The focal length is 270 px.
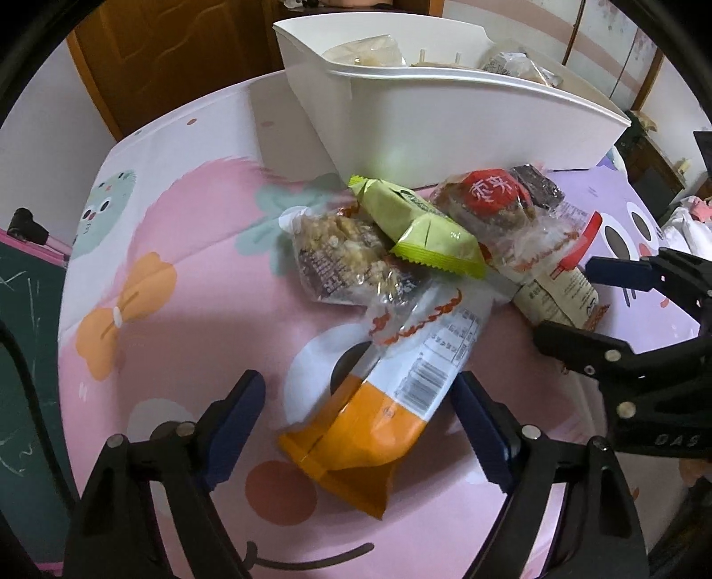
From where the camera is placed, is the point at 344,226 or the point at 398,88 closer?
the point at 398,88

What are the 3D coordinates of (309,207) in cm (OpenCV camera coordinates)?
(-2.7, -5.7, 15.8)

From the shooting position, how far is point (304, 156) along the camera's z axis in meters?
0.18

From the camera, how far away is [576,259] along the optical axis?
0.13m

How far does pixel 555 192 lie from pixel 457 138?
3.69 inches

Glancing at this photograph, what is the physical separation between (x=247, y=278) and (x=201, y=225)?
0.06 metres

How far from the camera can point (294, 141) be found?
18.6 centimetres

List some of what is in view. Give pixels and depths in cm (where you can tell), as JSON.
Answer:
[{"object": "orange-and-white packet", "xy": [378, 401], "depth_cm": 9.7}, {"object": "oat bar", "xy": [343, 258], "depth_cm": 11.1}, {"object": "wooden door", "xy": [169, 49]}, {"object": "white bin", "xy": [445, 112], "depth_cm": 10.2}]

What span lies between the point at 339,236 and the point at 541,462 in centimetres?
11.2

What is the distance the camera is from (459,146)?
12.8cm

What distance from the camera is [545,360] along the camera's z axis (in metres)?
0.12

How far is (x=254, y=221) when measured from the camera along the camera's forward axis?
0.15 meters

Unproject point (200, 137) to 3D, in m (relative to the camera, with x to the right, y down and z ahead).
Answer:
(-0.149, -0.160, 0.200)

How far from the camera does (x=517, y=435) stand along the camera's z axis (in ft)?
0.22

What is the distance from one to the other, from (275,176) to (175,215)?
7.9cm

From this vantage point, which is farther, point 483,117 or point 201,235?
point 201,235

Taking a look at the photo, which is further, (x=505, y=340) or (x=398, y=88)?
(x=505, y=340)

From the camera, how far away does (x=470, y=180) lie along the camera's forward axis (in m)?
0.12
